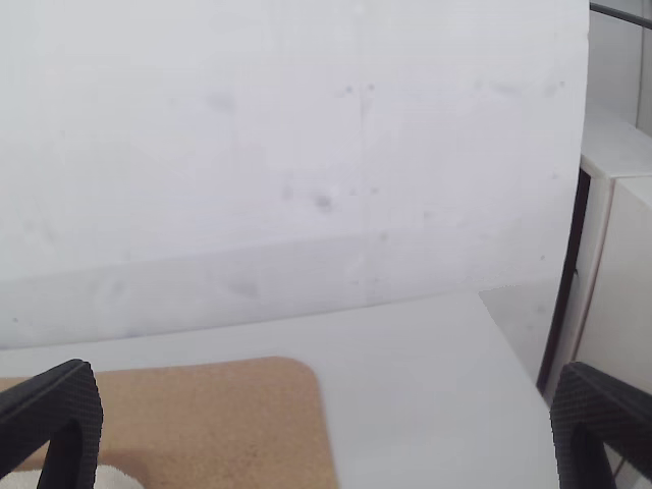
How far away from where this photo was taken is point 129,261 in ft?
2.148

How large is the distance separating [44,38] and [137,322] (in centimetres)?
40.5

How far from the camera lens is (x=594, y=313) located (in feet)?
3.128

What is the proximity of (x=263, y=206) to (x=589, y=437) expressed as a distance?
584 mm

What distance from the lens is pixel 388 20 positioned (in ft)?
1.777

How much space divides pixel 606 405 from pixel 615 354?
3.133ft

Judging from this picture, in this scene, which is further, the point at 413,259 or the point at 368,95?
the point at 413,259

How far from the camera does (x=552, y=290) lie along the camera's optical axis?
855mm

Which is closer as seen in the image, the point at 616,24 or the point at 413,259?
the point at 413,259

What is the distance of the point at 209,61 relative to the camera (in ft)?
1.742

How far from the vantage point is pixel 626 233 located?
0.815 m

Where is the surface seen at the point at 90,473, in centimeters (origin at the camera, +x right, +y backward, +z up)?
(-4.7, -9.0, -4.2)

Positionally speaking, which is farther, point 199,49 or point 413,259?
point 413,259

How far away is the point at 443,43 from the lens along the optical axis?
0.569m

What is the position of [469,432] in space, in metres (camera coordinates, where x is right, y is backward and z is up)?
(0.106, -0.409, -0.137)

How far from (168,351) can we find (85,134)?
0.254 metres

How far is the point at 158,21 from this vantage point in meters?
0.492

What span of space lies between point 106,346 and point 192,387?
0.125 metres

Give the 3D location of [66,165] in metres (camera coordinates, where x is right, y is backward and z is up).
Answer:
(-0.301, -0.560, 0.103)

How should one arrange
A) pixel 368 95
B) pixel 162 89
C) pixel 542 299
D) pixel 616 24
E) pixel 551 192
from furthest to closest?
pixel 616 24, pixel 542 299, pixel 551 192, pixel 368 95, pixel 162 89

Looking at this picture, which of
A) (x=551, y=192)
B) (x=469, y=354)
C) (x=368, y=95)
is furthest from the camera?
(x=551, y=192)

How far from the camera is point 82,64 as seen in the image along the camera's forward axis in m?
0.498

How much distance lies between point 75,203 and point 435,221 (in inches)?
17.70
